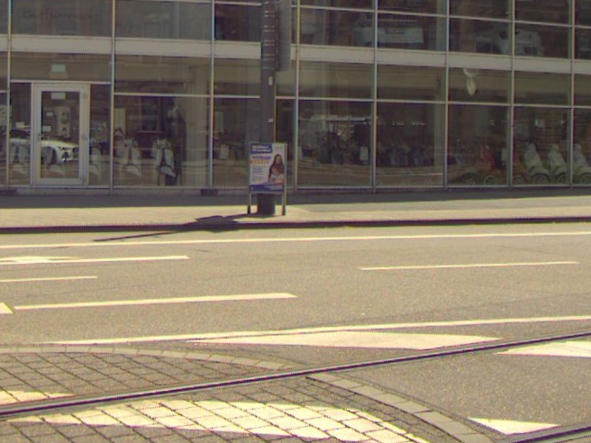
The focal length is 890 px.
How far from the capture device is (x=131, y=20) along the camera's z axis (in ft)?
61.2

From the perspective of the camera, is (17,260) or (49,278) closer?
(49,278)

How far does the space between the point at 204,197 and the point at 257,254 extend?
272 inches

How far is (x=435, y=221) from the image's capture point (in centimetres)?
1631

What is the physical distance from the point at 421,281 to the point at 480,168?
15.4 metres

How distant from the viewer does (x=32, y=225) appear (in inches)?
539

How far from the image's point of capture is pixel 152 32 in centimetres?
1875

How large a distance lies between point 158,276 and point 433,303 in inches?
104

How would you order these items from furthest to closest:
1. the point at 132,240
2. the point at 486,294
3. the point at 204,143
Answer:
the point at 204,143 → the point at 132,240 → the point at 486,294

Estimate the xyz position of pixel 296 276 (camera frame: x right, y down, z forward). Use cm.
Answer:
(-2, 54, 939)

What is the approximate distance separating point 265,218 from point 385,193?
529 centimetres

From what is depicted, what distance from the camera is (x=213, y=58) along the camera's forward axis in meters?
20.2

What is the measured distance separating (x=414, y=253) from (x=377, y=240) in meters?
1.38

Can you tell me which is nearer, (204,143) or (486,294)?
(486,294)

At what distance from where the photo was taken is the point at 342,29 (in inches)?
886

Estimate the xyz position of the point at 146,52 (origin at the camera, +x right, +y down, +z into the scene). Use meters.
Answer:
(-3.30, -3.62, 19.61)

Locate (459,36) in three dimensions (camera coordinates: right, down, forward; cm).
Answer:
(429, -482, 2512)

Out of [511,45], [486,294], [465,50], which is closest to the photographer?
[486,294]

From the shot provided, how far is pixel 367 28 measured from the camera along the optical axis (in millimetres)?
21149

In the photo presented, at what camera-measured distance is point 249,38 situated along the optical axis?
1974 cm

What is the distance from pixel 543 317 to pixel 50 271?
4.73m

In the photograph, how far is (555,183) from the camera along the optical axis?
962 inches

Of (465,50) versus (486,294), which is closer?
(486,294)
